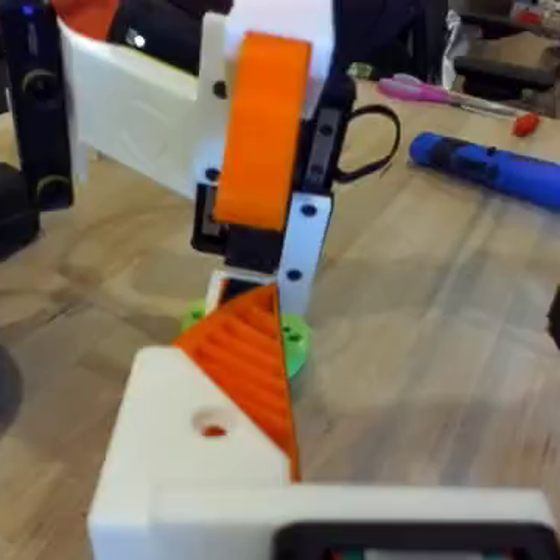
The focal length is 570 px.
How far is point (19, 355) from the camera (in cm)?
37.5
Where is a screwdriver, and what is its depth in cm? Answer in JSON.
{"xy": [503, 168], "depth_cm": 61.5}
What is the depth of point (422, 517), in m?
0.118
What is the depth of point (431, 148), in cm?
65.2
